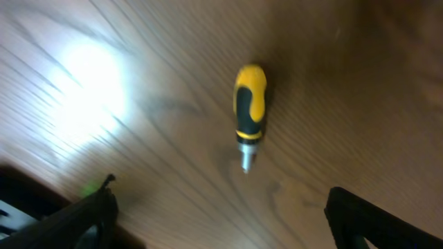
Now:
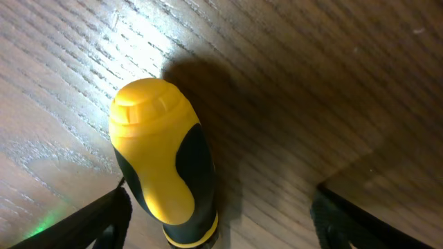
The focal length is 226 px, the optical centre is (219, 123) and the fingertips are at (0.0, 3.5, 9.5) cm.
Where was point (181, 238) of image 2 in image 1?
[250, 131]
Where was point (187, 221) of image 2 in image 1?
[256, 120]
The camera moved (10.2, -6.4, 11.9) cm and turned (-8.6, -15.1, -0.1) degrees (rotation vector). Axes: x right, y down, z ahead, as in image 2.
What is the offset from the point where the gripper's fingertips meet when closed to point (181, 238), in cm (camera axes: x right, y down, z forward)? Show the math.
Same point in image 1: (250, 131)
Lens distortion: small
With the camera's turn undone = (250, 131) rotated by (8.6, 15.1, 0.1) degrees = (315, 96)
Shift in y = 96 - 238 = -142 px
Pixels from centre = 96 - 123 = -27 px
Depth = (focal length × move down - pixels from centre × move ahead) / shift = (226 × (-6.4) - (-27) × 11.9) / (-142) = (-1446.4 - (-321.3)) / (-142) = -1125.1 / (-142) = 7.9 cm
Right of the camera = (x - centre x) × depth / focal length = (181 - 219) × 7.9 / 226 = -1.3 cm
Down from the camera = (y - centre y) × depth / focal length = (238 - 123) × 7.9 / 226 = 4.0 cm
Offset = (right, down, depth) - fingertips = (-1.3, 4.0, 7.9) - (0.0, 3.5, 9.5) = (-1.3, 0.5, -1.6) cm
Is that point where the fingertips would close? yes
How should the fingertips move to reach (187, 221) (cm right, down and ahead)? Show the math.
Same point in image 1: (256, 120)
Lens distortion: small
With the camera's turn undone = (256, 120) rotated by (8.6, 15.1, 0.1) degrees = (323, 84)
Shift in y = 84 - 221 = -137 px
Pixels from centre = 84 - 123 = -39 px
Depth = (focal length × move down - pixels from centre × move ahead) / shift = (226 × (-6.4) - (-39) × 11.9) / (-137) = (-1446.4 - (-464.1)) / (-137) = -982.3 / (-137) = 7.2 cm
Right of the camera = (x - centre x) × depth / focal length = (187 - 219) × 7.2 / 226 = -1.0 cm
Down from the camera = (y - centre y) × depth / focal length = (221 - 123) × 7.2 / 226 = 3.1 cm
Offset = (right, down, depth) - fingertips = (-1.0, 3.1, 7.2) - (0.0, 3.5, 9.5) = (-1.0, -0.4, -2.3) cm
Is that point where the fingertips would close? maybe
